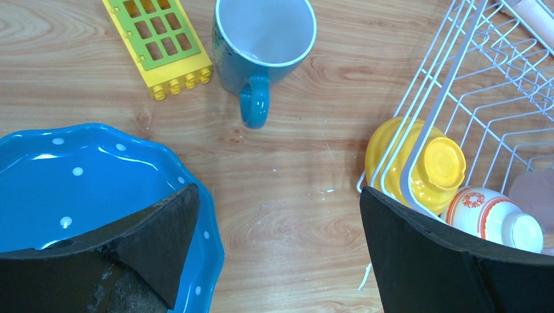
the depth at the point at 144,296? 9.0 cm.
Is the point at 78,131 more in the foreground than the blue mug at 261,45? Yes.
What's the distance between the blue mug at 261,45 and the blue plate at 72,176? 20.9 cm.
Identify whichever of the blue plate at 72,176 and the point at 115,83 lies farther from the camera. The point at 115,83.
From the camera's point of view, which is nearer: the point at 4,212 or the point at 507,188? The point at 4,212.
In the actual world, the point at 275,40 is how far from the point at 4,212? 25.4 cm.
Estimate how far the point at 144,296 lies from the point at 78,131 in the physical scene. 17.2 cm.
